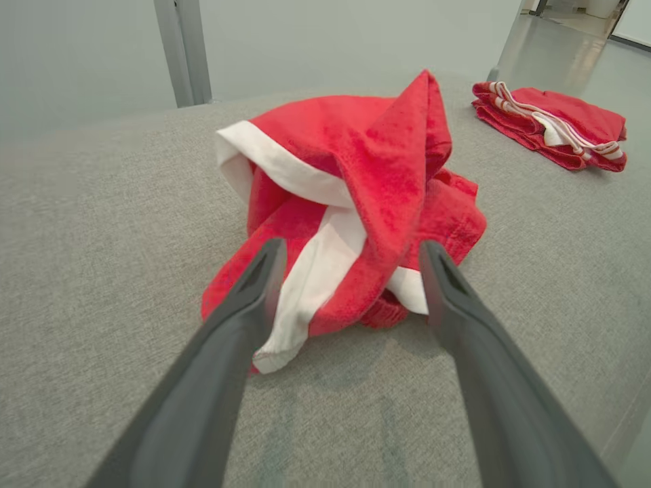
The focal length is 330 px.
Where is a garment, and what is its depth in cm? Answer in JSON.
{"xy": [329, 163], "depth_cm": 14.3}
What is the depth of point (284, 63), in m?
0.73
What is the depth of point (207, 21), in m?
0.60
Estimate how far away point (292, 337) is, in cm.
14.1
